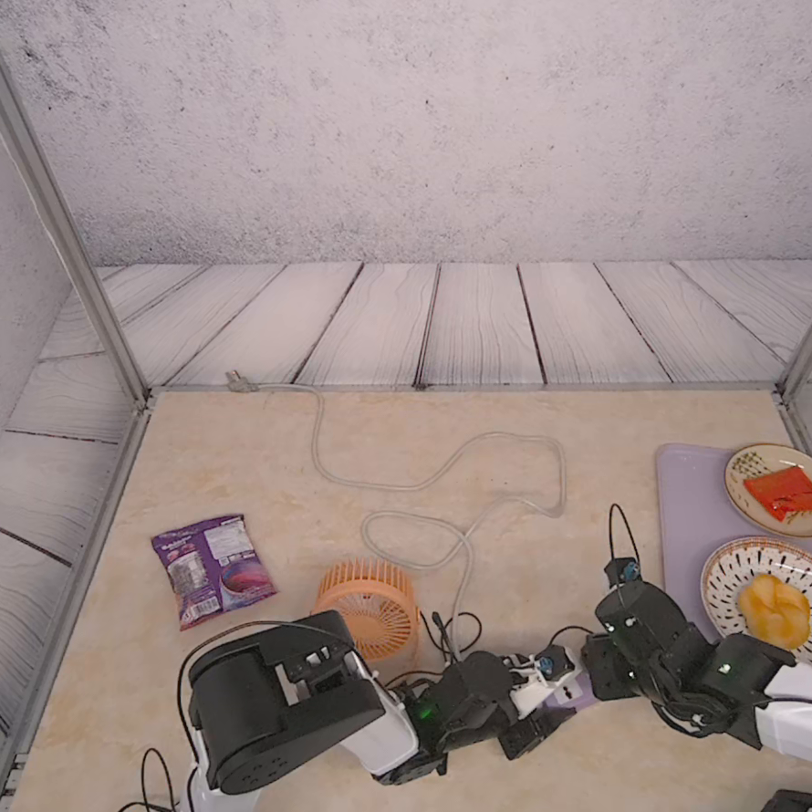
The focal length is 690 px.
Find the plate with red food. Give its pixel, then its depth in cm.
(784, 491), 105.9 cm
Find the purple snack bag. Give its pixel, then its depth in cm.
(215, 567), 97.4 cm
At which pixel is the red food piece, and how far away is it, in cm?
(785, 492), 105.9 cm
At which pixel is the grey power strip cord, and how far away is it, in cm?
(397, 532), 104.5 cm
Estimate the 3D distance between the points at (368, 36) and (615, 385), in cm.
71.4
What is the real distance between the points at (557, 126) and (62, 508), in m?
0.901
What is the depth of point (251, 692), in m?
0.500
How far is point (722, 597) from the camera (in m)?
0.955
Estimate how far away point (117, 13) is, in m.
0.816
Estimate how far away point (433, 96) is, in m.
0.892
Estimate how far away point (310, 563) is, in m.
1.009
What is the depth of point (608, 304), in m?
1.131
